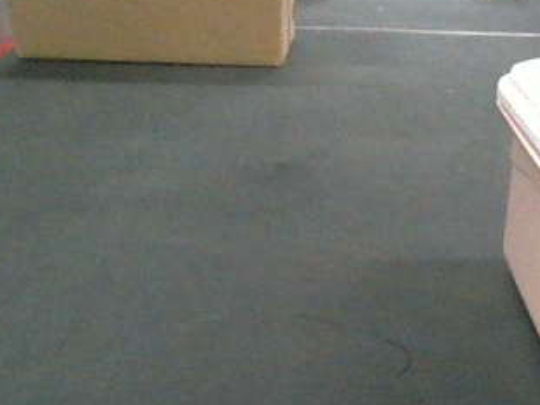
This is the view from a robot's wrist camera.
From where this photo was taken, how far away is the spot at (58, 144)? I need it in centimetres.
88.0

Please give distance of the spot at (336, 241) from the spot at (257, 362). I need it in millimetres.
194

